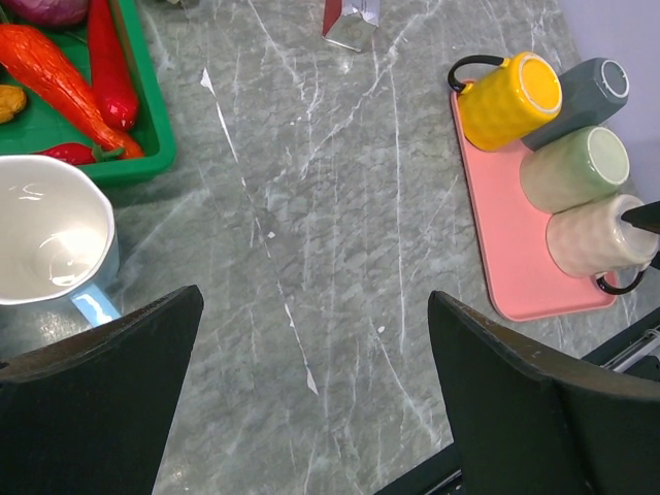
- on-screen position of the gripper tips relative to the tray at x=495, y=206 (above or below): below
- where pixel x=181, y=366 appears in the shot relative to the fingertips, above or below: below
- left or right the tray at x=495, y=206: right
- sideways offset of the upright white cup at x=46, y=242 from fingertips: left 8.0 inches
